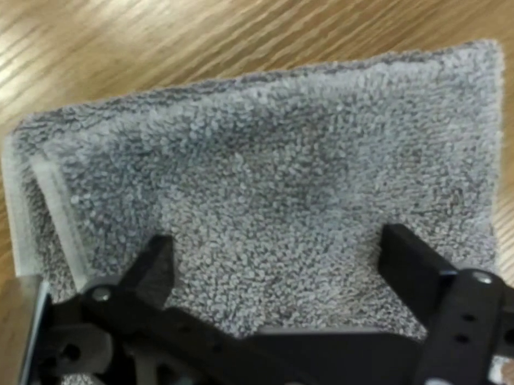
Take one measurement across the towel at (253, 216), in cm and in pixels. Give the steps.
Actual span ≈ 19.7 cm
Edge pixels: (13, 250), (497, 182)
Apparent span = √((497 − 13)² + (250 − 182)²) = 489 px
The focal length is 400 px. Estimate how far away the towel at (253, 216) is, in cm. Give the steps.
Depth = focal length × actual span / apparent span = 400 × 19.7 / 489 = 16.1 cm
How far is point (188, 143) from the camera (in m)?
0.146
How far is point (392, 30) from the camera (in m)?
0.161
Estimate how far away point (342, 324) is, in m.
0.173
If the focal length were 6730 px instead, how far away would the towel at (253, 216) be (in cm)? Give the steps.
Depth = focal length × actual span / apparent span = 6730 × 19.7 / 489 = 271.1 cm
